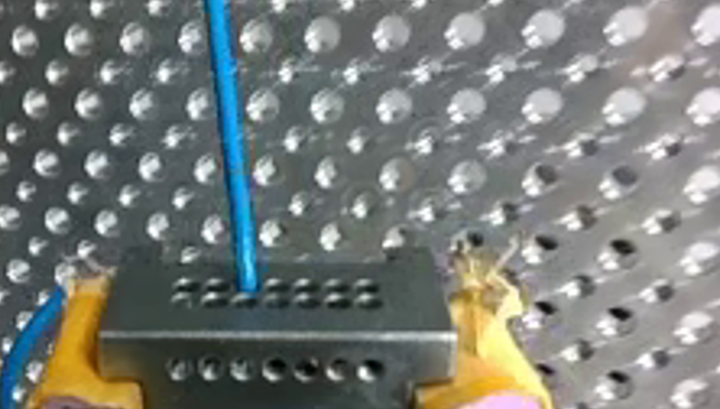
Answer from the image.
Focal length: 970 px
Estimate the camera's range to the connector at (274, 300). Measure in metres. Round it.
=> 0.13
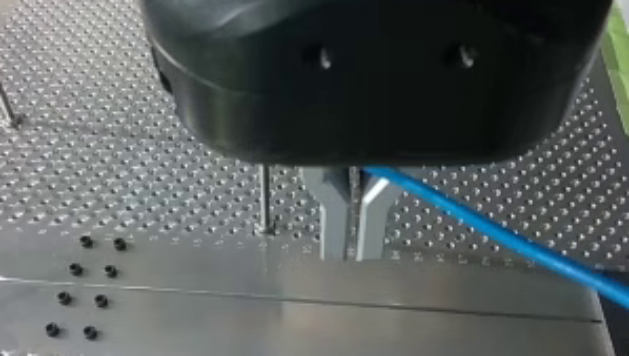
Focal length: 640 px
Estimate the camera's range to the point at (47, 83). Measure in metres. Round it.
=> 0.73
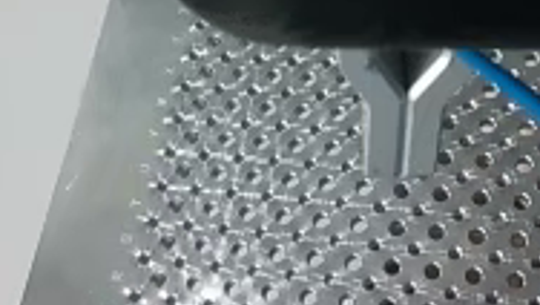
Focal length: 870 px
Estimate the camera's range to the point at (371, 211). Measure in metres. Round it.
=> 0.45
